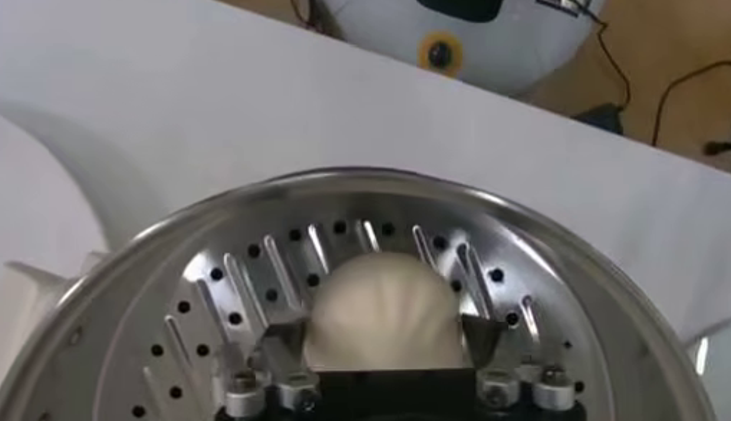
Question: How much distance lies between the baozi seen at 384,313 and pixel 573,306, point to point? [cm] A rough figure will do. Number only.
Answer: 10

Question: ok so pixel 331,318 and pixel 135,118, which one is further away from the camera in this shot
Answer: pixel 135,118

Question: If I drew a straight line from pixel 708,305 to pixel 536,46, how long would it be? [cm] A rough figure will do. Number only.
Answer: 65

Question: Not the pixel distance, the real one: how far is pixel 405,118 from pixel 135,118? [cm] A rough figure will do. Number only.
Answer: 22

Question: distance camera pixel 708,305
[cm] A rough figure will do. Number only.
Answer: 40

